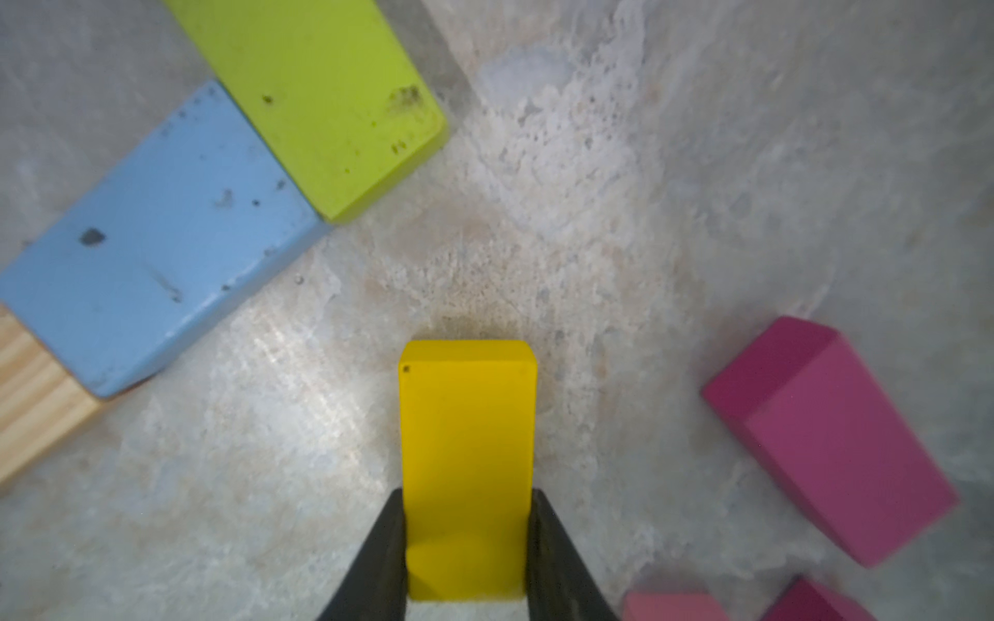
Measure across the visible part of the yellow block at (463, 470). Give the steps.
Actual span ≈ 2.9 cm
Edges: (403, 470), (532, 470)
Apparent span = 532 - 403 = 129 px
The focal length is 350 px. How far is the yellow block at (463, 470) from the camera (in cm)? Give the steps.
Distance = focal length · actual span / apparent span = 350 · 2.9 / 129 = 7.9 cm
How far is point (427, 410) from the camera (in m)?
0.075
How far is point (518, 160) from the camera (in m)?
0.082
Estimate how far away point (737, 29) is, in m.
0.079
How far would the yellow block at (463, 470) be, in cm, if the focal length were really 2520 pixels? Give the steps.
Distance = focal length · actual span / apparent span = 2520 · 2.9 / 129 = 56.7 cm
